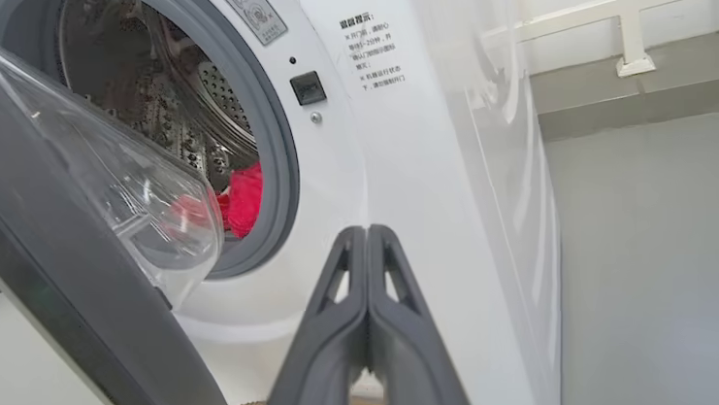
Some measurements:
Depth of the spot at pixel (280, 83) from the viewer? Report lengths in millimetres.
332

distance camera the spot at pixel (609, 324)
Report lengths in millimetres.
587

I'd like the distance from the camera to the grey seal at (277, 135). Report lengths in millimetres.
365

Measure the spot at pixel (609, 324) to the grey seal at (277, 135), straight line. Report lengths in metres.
0.469

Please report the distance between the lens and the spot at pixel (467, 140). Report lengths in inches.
12.1

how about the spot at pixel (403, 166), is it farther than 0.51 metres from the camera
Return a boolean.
False

